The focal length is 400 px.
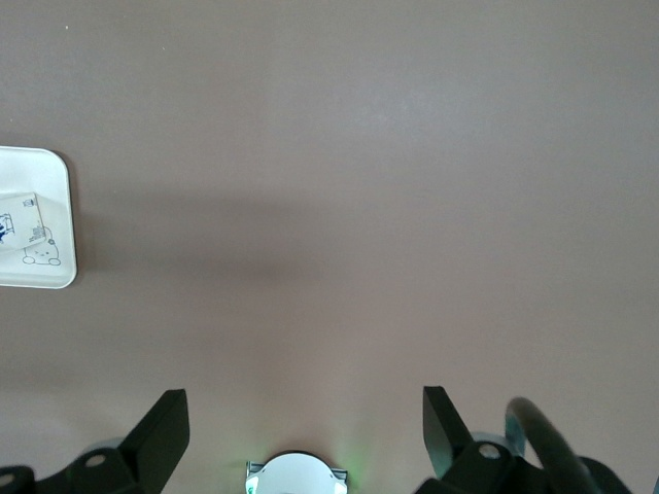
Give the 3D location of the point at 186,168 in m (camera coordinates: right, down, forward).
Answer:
(-0.219, -0.121, 0.599)

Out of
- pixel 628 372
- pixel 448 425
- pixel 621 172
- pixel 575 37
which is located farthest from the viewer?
pixel 628 372

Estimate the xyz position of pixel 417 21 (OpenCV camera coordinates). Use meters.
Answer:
(0.119, -0.316, 0.549)

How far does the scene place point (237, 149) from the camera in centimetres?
59.2

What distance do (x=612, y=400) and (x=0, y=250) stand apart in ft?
3.278

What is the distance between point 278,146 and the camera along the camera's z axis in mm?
591

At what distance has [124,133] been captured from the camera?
0.586 metres

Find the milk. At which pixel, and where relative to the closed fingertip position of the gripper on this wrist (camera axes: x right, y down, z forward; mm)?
(20, 222), offset (-441, -97, 407)

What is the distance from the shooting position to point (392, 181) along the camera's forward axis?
23.77 inches

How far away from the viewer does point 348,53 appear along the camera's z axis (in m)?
0.559

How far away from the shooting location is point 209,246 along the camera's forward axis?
629 millimetres

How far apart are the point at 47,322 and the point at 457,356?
2.274ft

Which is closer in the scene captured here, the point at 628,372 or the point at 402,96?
the point at 402,96

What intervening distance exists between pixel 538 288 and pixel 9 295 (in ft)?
2.840

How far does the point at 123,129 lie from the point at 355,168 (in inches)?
13.76

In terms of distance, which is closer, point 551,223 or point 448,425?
point 448,425

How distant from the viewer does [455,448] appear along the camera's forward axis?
0.113m

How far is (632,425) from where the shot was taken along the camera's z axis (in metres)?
0.711
